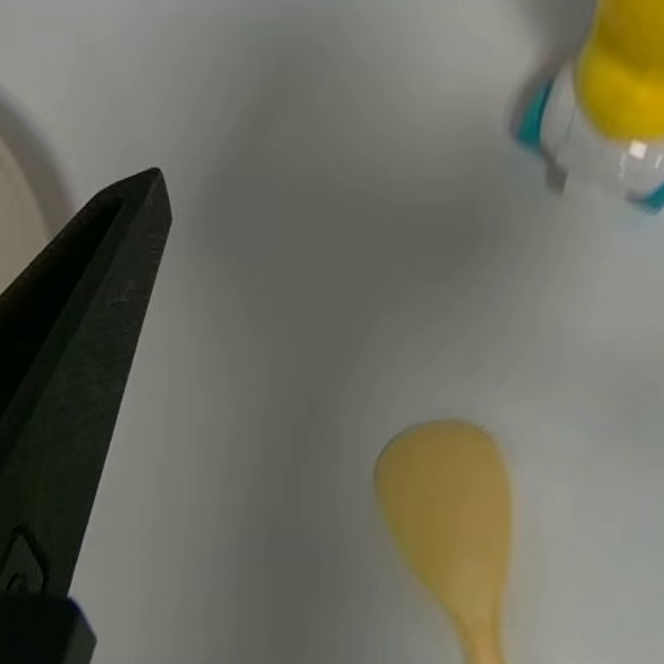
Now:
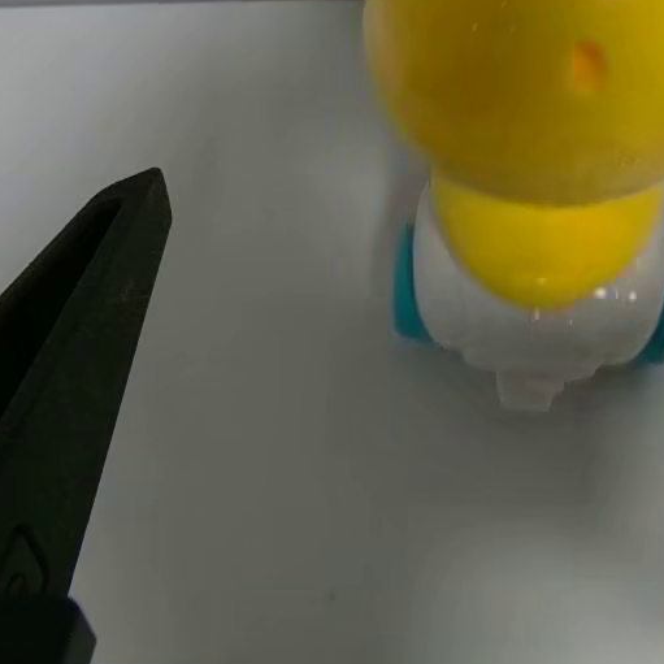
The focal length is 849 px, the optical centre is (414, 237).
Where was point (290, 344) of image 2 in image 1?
[419, 136]
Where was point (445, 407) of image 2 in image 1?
[499, 205]
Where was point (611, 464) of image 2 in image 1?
[584, 271]
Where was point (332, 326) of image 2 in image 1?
[448, 135]
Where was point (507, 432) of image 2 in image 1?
[531, 232]
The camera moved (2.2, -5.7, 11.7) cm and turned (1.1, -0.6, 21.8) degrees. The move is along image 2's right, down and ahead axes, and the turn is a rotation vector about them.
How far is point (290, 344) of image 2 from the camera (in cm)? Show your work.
Match in image 1: (419, 136)
Lens distortion: small
Without the rotation = (419, 136) rotated by (-1.1, 0.6, -21.8) degrees = (393, 156)
Shift in y = 156 - 344 = -188 px
Pixels from centre = 156 - 237 = -81 px
Depth = (focal length × move down - pixels from centre × move ahead) / shift = (849 × (-5.7) - (-81) × 11.7) / (-188) = (-4839.3 - (-947.7)) / (-188) = -3891.6 / (-188) = 20.7 cm
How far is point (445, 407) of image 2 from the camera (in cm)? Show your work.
Match in image 1: (499, 205)
Lens distortion: small
Without the rotation = (499, 205) rotated by (-1.1, 0.6, -21.8) degrees = (493, 190)
Shift in y = 190 - 407 = -217 px
Pixels from centre = 190 - 237 = -47 px
Depth = (focal length × move down - pixels from centre × move ahead) / shift = (849 × (-5.7) - (-47) × 11.7) / (-217) = (-4839.3 - (-549.9)) / (-217) = -4289.4 / (-217) = 19.8 cm
